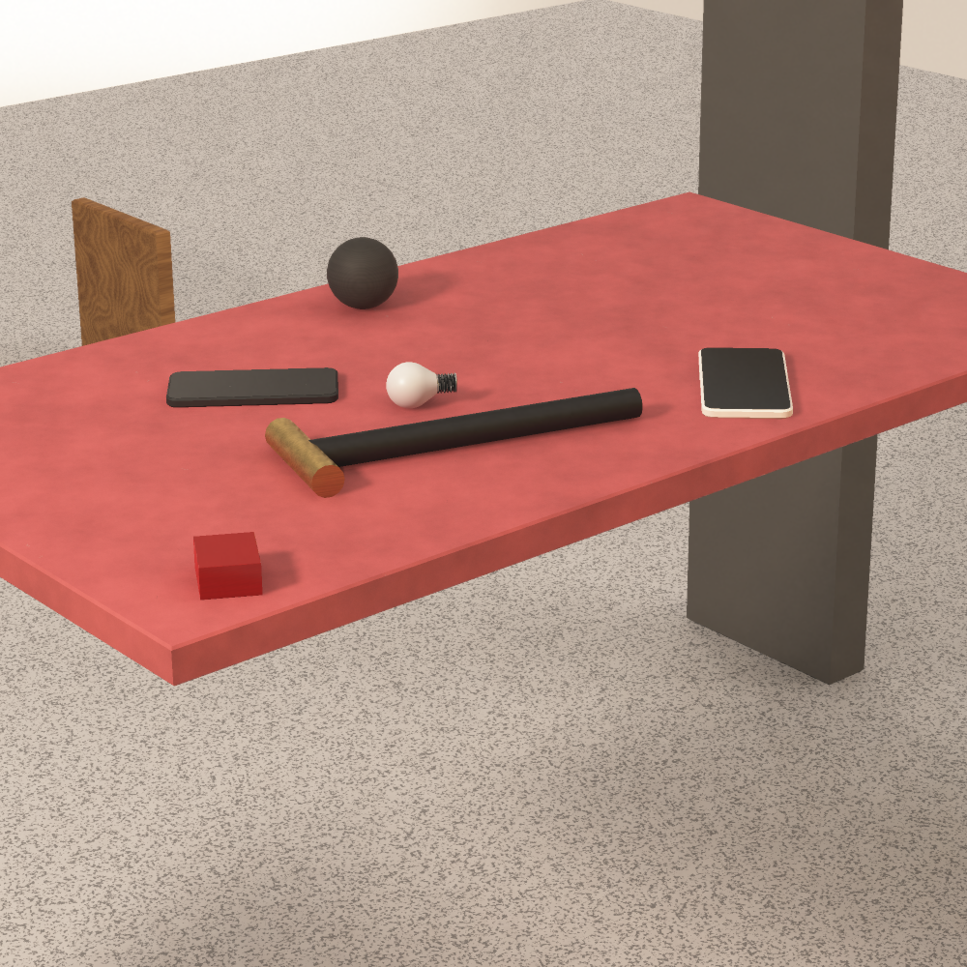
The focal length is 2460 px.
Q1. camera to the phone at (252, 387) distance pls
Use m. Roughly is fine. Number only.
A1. 2.1

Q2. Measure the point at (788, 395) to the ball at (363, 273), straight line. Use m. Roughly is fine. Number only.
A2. 0.4

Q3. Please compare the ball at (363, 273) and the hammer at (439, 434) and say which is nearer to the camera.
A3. hammer

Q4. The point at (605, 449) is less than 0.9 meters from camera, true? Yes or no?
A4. no

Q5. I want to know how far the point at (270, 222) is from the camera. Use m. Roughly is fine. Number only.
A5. 5.7

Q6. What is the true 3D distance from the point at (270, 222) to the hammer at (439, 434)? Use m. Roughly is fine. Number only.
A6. 3.8

